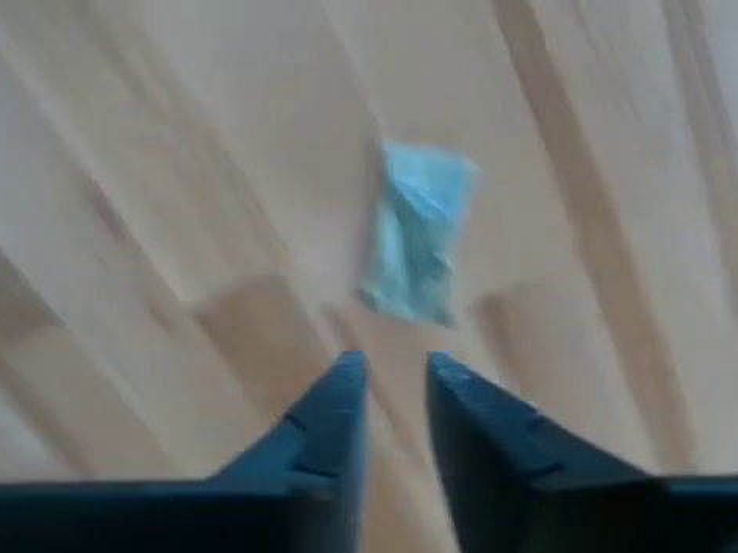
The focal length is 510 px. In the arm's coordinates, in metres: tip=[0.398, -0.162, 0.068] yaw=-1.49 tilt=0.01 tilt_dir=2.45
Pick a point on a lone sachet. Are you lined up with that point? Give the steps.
Lone sachet: pixel (417, 232)
Spot straight below the gripper: (381, 262)
Gap right in the image ≈ 0.013 m
Gap up in the image ≈ 0.011 m
Image right, in the arm's axes = (cos(yaw), sin(yaw)) = (cos(-1.49), sin(-1.49)) = (0.081, -0.997)
Image up, in the arm's axes = (-sin(yaw), cos(yaw)) = (0.997, 0.081)
Move = gap right * image right + gap up * image up = 0.013 * (0.081, -0.997) + 0.011 * (0.997, 0.081) = (0.012, -0.012) m
Goal = tip + move = (0.398, -0.162) + (0.012, -0.012) = (0.410, -0.174) m
Length of the move = sqrt(0.012^2 + (-0.012)^2) = 0.017 m
Lined up (within 0.02 m)? 0.017 < 0.02, so yes
